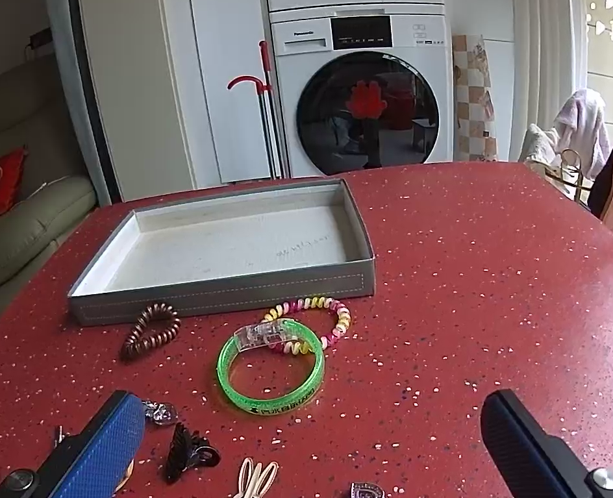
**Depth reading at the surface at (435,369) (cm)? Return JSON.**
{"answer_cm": 26.1}

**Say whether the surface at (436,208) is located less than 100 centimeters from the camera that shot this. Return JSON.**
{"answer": true}

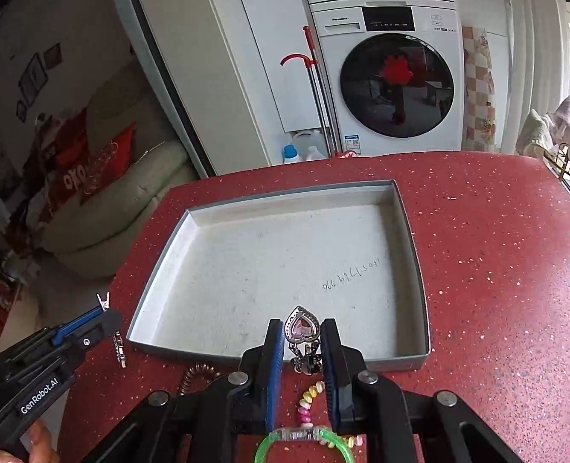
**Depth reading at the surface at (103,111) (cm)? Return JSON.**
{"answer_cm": 125.8}

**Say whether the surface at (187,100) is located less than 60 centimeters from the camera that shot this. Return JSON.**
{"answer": false}

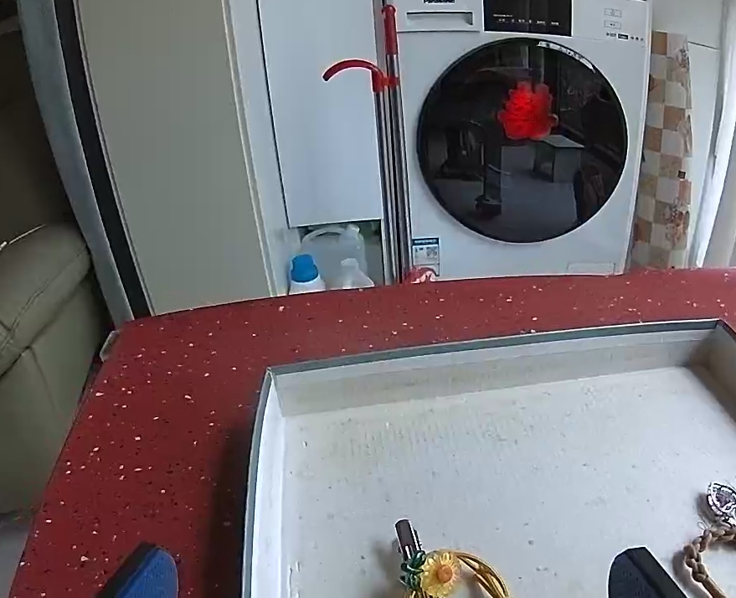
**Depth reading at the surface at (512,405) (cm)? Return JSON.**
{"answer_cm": 28.2}

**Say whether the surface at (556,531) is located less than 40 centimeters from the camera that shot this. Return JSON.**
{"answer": true}

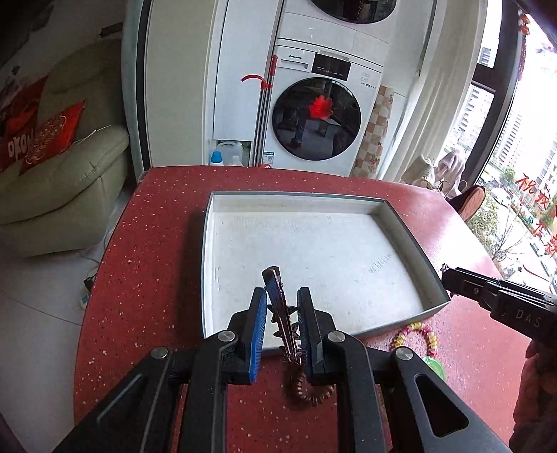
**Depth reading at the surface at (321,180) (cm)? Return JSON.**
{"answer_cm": 44.2}

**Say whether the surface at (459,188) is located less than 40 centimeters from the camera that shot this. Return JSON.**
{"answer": false}

